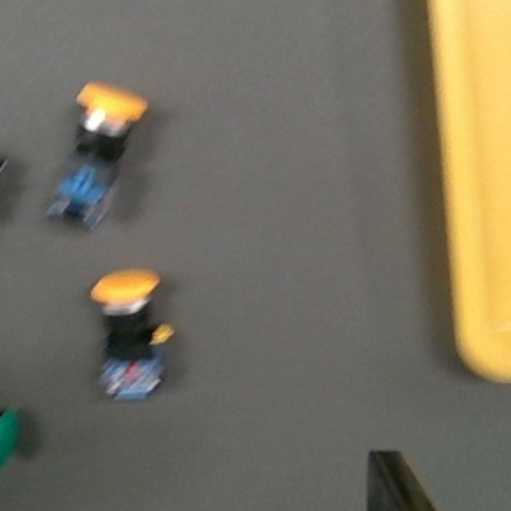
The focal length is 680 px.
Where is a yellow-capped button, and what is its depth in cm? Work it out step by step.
Location: (119, 104)
Edge pixels: (81, 92), (144, 113)
Apparent span = √((144 - 81)² + (113 - 92)²) = 66 px
Real span ≈ 4.0 cm
Depth = focal length × real span / apparent span = 680 × 4.0 / 66 = 41.2 cm
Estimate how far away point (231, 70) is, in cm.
42.2
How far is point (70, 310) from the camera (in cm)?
45.4
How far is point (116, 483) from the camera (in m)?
0.48
